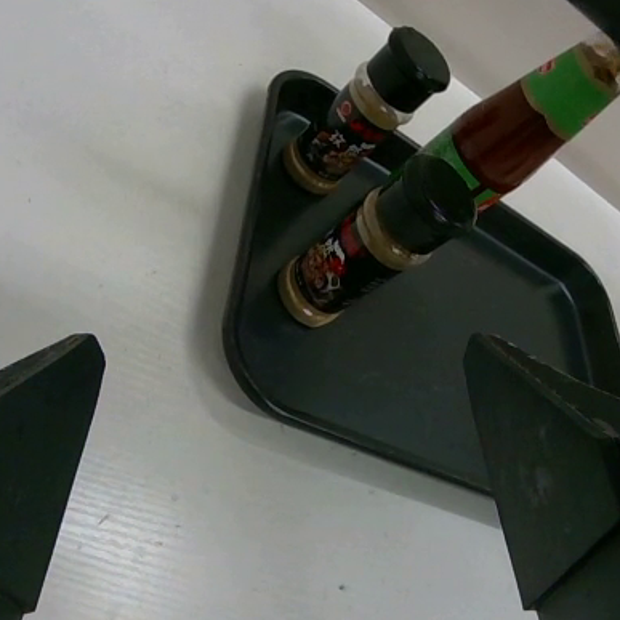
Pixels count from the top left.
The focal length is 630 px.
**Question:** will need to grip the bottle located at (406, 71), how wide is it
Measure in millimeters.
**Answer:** roughly 35 millimeters

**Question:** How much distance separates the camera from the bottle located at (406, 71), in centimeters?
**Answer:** roughly 31.5 centimeters

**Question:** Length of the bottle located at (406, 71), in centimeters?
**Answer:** roughly 10.9 centimeters

